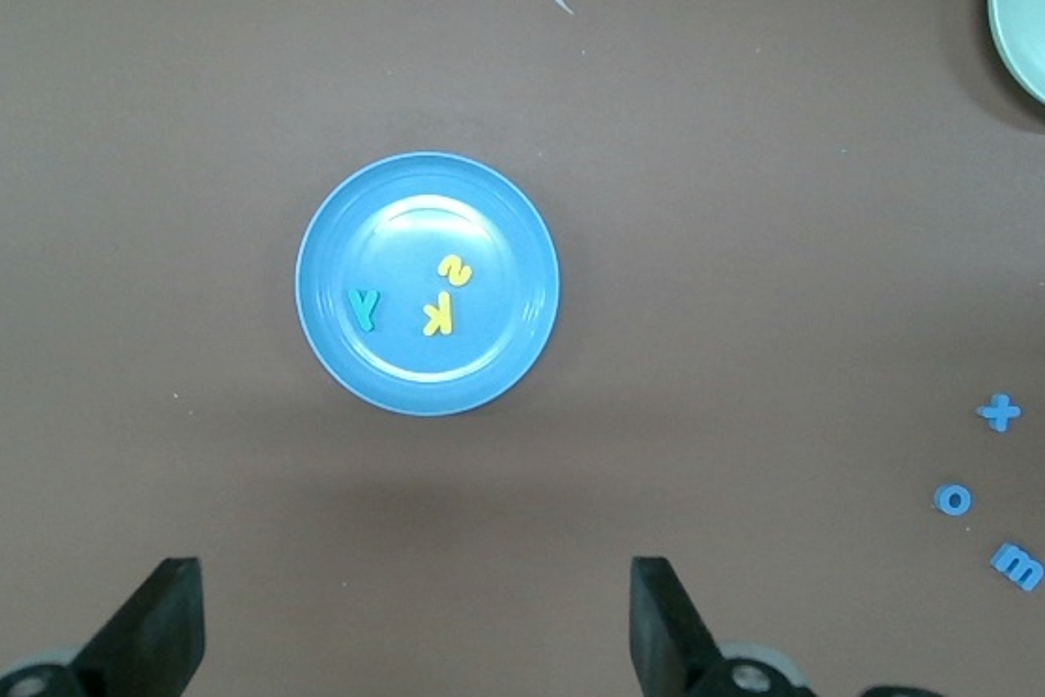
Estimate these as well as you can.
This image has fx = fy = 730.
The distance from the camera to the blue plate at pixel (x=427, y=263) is 0.56m.
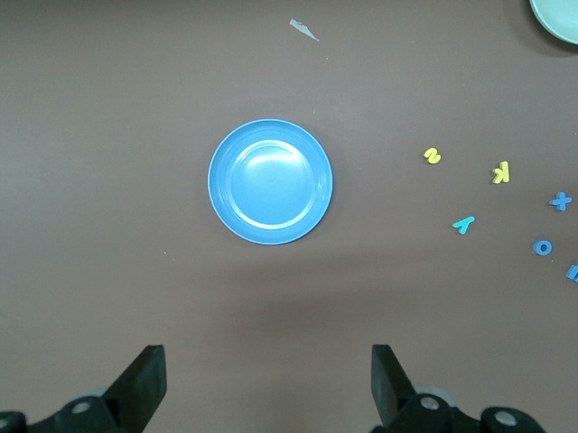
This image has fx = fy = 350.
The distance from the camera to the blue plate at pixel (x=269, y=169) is 0.57m.
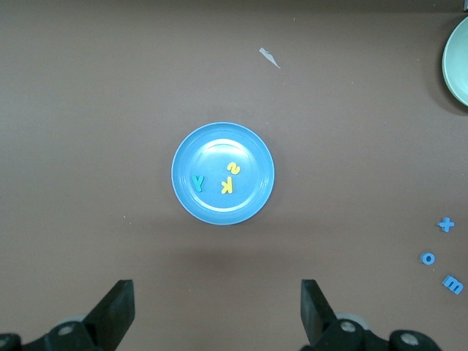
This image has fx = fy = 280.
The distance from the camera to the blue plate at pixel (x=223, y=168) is 0.56m.
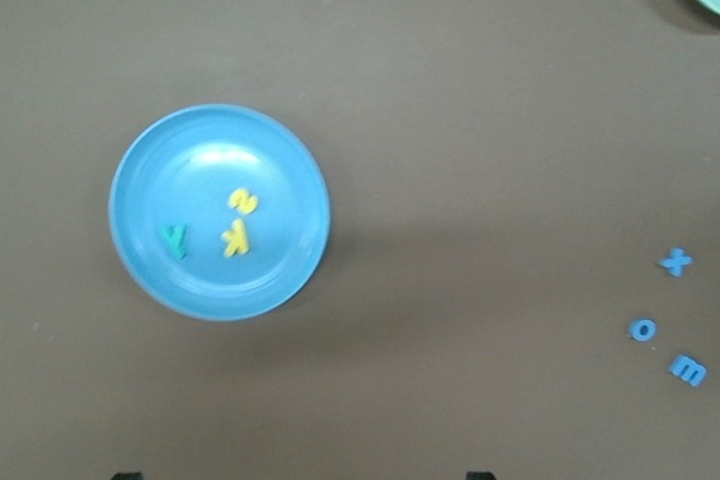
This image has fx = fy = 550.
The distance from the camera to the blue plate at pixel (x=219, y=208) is 0.51m.
